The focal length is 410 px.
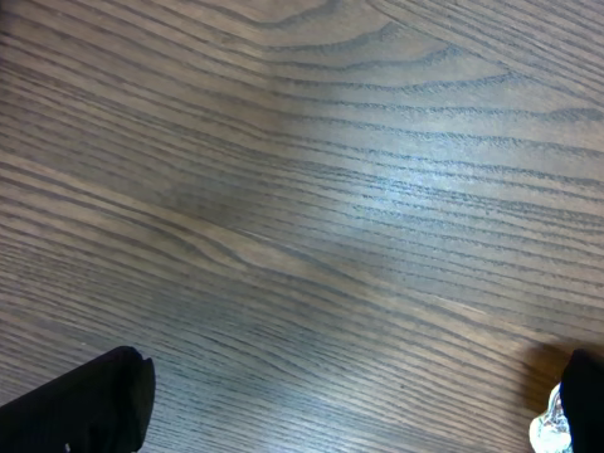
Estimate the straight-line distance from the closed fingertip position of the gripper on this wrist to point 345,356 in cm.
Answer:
12.1

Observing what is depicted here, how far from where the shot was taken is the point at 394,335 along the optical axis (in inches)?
8.22

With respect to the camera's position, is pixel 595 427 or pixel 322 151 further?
pixel 322 151

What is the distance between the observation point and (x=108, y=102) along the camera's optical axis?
0.655ft

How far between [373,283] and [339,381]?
5.5 cm

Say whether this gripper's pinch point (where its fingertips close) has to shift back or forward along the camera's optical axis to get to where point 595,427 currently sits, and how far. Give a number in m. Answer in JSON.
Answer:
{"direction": "back", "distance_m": 0.018}

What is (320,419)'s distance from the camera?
8.44 inches

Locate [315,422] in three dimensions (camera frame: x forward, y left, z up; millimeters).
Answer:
(215, -7, -103)

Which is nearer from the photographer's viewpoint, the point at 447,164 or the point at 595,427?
the point at 595,427

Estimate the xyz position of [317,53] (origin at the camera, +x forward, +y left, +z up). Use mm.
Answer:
(195, -8, 83)

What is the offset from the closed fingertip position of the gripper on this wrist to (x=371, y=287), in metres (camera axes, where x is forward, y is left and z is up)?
(0.112, -0.027, 0.003)

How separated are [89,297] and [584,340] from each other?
10.18 inches

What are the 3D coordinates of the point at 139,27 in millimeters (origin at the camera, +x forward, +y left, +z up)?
(196, 74, 92)

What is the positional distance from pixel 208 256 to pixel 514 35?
0.186 m

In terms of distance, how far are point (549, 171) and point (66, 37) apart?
0.241 meters

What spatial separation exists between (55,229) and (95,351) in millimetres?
63

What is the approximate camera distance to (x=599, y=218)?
0.200 metres

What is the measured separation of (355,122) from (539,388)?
17.4cm

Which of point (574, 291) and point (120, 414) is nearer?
point (120, 414)

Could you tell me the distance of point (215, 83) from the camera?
19.8 cm

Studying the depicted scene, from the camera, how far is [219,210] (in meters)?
0.204

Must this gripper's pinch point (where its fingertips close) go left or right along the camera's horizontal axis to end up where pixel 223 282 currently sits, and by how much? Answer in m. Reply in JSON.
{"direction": "left", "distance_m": 0.047}

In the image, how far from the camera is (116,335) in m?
0.212

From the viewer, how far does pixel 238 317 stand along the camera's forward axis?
0.209 metres

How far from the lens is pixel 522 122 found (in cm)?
19.6
